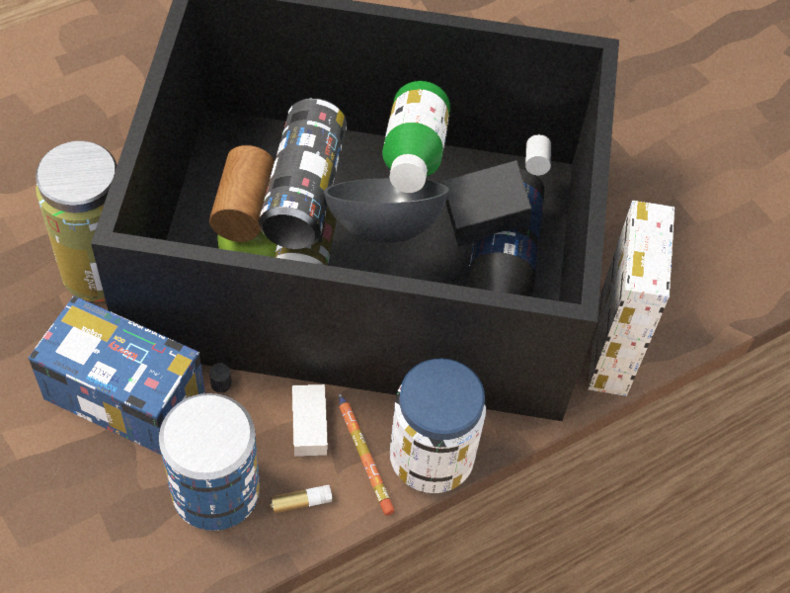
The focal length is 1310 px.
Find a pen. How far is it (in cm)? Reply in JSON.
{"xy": [365, 457], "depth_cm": 111.9}
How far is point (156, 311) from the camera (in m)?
1.102
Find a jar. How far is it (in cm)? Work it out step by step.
Pixel: (436, 425)
Opposite edges: (393, 420), (481, 431)
Span in pixels = √((481 - 393)² + (431 - 420)²) = 89 px
Actual span ≈ 7.1 cm
Distance from the camera = focal length × actual span / span in pixels = 1310 × 7.1 / 89 = 104.5 cm
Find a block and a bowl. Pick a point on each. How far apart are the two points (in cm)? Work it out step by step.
Block: pixel (309, 420), depth ≈ 112.3 cm
Bowl: pixel (385, 214), depth ≈ 105.2 cm
Gap in the image plane ≈ 18.4 cm
Depth gap = 112.3 - 105.2 = 7.1 cm
Distance = √(gap in the image plane² + depth gap²) = √(18.4² + 7.1²) = 19.7 cm
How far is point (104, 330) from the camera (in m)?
1.096
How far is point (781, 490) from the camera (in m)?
2.120
